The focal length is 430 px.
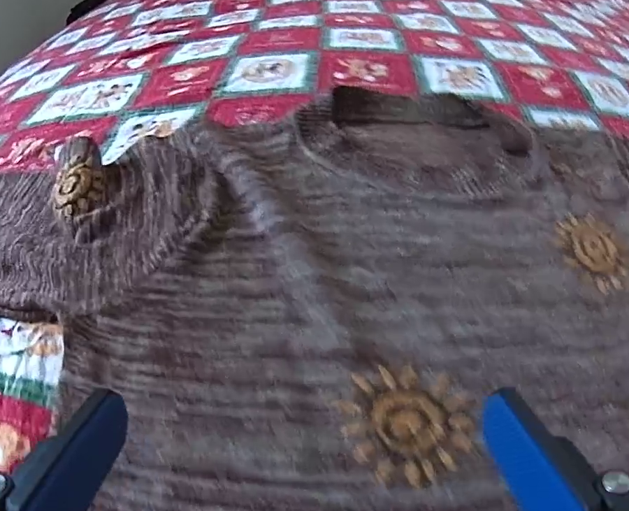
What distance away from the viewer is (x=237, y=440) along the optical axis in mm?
161

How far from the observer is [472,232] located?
23.5 cm

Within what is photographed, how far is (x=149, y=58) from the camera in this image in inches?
18.59

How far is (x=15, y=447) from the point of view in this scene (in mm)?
156

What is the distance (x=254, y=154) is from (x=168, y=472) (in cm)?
21.3

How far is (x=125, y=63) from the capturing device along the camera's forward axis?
470mm

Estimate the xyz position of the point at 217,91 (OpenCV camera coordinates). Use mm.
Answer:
(-90, -154, 375)

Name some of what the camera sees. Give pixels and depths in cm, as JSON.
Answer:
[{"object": "checked quilt", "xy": [286, 45], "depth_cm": 43.9}, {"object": "brown sweater", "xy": [384, 323], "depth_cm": 19.7}]

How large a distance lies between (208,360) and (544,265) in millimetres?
184

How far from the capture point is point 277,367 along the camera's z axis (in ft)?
0.605

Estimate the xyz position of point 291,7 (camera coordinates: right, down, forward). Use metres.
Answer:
(-0.034, -0.402, 0.609)

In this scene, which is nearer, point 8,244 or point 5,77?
point 8,244

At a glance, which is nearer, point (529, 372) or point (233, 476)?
point (233, 476)

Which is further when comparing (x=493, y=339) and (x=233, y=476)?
(x=493, y=339)

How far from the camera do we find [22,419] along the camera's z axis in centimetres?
16.6

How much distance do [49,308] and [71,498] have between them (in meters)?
0.165

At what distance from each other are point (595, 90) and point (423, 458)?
43.7 cm

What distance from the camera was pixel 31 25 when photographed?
1.323 m
